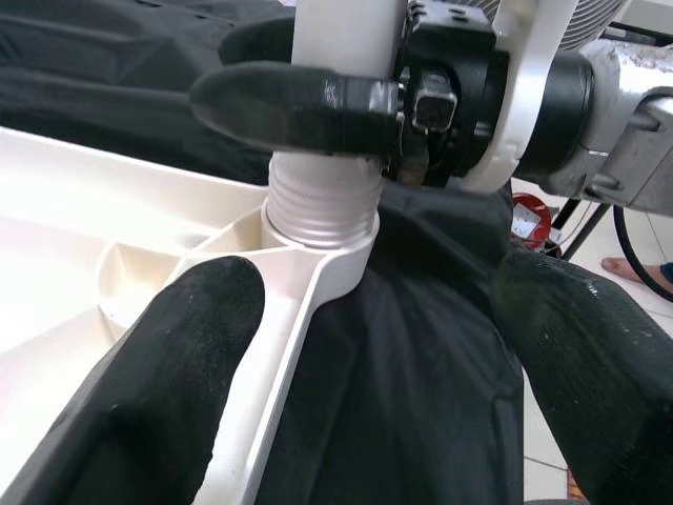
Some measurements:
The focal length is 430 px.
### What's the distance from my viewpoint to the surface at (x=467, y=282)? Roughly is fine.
23 cm.

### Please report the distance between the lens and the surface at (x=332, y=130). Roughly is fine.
12 cm.

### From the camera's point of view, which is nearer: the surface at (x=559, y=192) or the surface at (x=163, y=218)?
The surface at (x=559, y=192).

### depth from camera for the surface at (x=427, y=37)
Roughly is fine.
12 cm.

